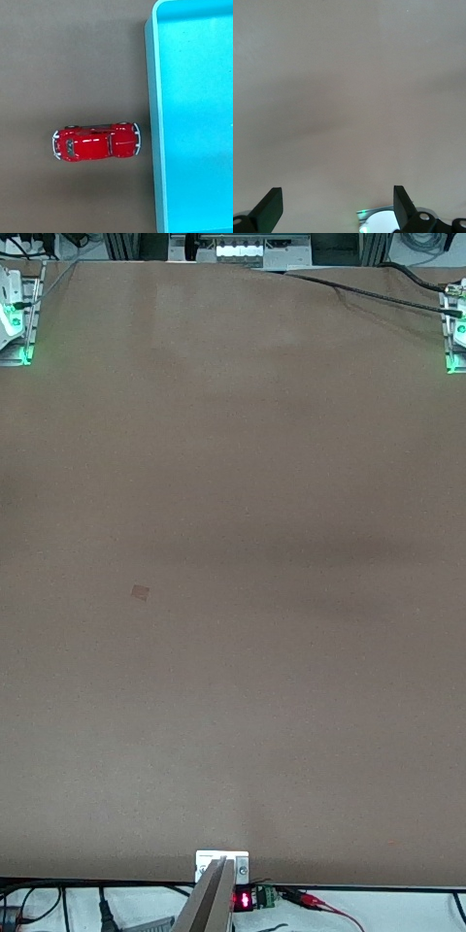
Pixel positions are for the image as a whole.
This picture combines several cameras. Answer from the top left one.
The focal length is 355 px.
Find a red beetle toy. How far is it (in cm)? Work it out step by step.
Location: (96, 143)
Opposite edges: (53, 145), (140, 139)
Apparent span = √((140 − 53)² + (145 − 139)²) = 87 px
Actual span ≈ 11.3 cm
Depth = focal length × actual span ÷ apparent span = 355 × 11.3 ÷ 87 = 46.1 cm
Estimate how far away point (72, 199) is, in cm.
50.3
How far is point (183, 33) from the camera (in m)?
0.45
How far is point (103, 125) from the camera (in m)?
0.47
